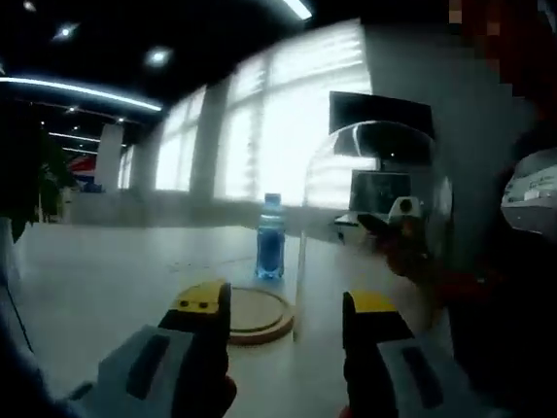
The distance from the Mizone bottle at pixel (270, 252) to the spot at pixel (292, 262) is 0.19 m.
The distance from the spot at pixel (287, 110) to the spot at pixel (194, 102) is 2.09 m.
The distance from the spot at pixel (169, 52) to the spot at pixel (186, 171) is 1.86 m.
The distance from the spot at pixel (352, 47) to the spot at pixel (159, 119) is 4.40 m.
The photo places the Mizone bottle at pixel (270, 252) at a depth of 0.48 m.
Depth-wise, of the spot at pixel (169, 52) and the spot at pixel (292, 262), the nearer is the spot at pixel (292, 262).
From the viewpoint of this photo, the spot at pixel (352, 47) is 1.33 m away.
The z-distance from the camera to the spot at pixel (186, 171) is 2.79 m.
